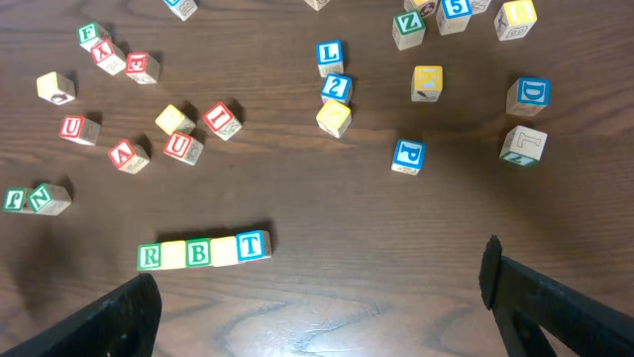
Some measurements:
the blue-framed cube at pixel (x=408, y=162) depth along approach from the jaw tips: 249 mm
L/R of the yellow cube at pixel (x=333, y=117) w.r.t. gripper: right
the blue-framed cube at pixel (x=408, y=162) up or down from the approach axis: down
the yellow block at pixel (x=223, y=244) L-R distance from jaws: 102 mm to the left
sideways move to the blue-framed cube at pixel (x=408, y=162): 99 mm to the right
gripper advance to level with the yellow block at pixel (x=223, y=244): 220 mm
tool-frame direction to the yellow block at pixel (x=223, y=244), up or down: down
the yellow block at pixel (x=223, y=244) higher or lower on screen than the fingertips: higher
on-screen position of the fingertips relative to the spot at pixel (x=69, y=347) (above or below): above
